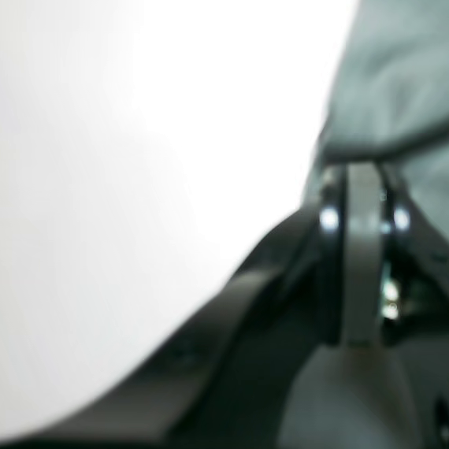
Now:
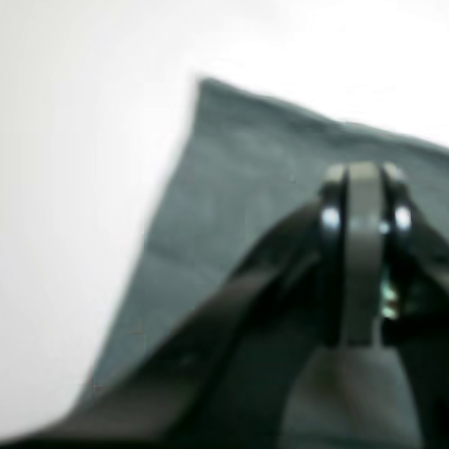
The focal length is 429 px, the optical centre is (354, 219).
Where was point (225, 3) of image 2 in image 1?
out of view
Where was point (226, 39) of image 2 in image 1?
out of view
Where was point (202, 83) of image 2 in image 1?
out of view
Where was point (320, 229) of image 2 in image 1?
on the gripper
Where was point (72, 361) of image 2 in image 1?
[325, 101]
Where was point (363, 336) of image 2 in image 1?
on the gripper
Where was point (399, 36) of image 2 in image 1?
out of view
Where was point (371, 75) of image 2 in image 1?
out of view
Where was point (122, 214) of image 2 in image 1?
out of view
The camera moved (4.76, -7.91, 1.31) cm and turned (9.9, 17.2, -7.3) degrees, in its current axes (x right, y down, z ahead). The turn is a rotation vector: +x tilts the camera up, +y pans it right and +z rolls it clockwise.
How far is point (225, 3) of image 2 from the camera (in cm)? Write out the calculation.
Same point in image 1: out of view, so can't triangulate
Depth by eye ~ 22.5 cm
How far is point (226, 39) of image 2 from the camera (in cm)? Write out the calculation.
Same point in image 1: out of view, so can't triangulate
Depth by eye ~ 21.8 cm
